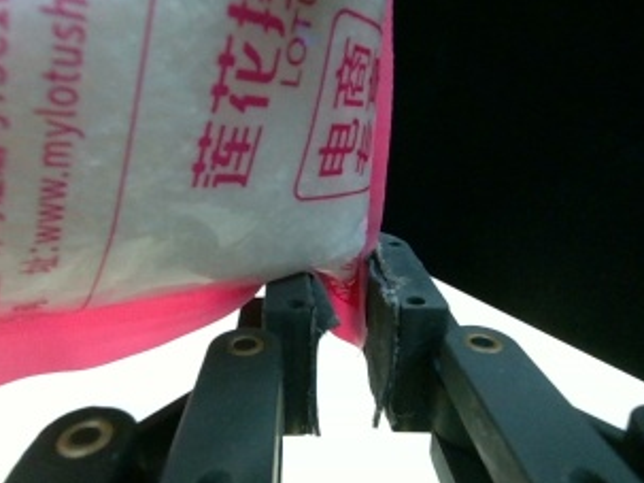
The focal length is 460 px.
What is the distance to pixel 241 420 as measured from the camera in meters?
0.056

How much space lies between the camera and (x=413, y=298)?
80 mm

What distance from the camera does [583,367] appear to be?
0.287m

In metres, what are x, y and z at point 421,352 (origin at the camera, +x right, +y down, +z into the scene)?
(0.017, 0.019, 0.079)

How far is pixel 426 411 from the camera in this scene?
0.273 feet

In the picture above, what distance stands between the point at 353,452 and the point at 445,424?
12.8cm

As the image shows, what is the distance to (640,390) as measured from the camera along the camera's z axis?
10.97 inches

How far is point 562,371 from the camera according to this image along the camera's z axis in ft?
0.911

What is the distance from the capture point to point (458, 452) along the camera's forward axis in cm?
7.4

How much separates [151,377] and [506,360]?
0.170 metres

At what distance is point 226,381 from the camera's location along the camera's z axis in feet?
0.205

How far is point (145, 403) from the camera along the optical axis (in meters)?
0.186

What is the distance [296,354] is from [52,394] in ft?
0.493

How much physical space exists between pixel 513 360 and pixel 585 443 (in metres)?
0.017

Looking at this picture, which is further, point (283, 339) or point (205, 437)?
point (283, 339)

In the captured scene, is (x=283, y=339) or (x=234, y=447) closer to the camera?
(x=234, y=447)

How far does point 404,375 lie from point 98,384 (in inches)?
6.21

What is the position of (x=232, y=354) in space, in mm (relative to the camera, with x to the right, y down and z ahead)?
(-13, 17, 68)

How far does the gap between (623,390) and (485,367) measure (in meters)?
0.265

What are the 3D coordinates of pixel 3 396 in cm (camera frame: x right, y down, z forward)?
(-12.4, 6.0, 17.2)
